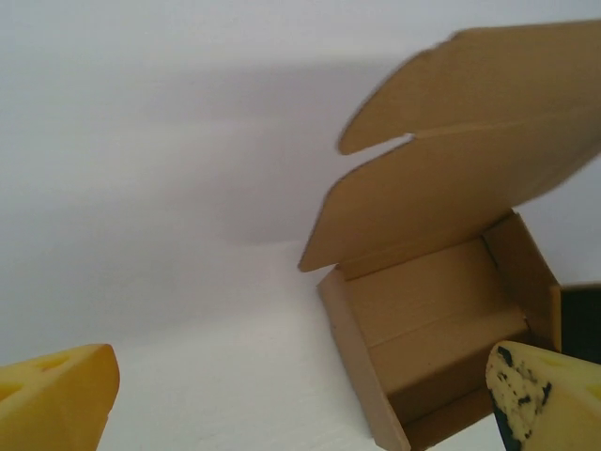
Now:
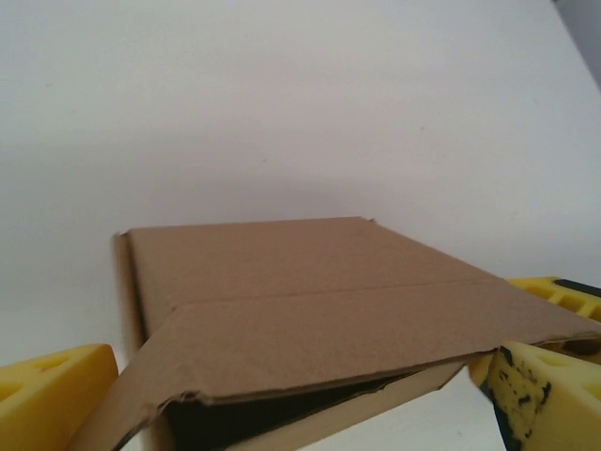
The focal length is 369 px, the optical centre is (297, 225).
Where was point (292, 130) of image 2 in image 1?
hidden
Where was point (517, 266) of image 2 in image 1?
out of view
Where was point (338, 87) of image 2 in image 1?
hidden
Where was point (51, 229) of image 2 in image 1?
[203, 204]
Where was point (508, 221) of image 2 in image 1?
out of view
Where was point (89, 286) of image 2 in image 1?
[240, 252]
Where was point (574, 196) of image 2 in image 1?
out of view
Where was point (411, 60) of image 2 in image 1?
hidden
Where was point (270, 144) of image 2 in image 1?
hidden
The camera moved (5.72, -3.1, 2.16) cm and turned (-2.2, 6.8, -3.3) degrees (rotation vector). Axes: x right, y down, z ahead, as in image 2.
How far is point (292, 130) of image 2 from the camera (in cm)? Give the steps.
In image 1: hidden, so can't triangulate
Estimated depth ≈ 31.2 cm
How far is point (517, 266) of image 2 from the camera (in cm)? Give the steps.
In image 1: out of view, so can't triangulate
Estimated depth ≈ 35.5 cm
